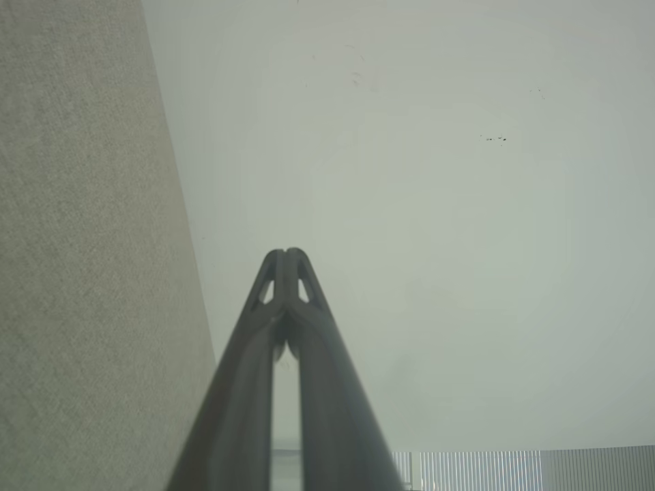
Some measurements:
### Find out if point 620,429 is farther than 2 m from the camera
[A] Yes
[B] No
[B] No

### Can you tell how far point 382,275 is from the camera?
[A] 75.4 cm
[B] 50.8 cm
[A] 75.4 cm

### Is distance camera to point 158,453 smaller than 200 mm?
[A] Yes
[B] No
[B] No

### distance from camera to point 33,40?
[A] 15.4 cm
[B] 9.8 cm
[A] 15.4 cm

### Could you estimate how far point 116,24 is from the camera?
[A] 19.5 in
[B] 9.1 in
[B] 9.1 in

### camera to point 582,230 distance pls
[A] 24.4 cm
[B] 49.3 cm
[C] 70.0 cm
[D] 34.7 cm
[C] 70.0 cm

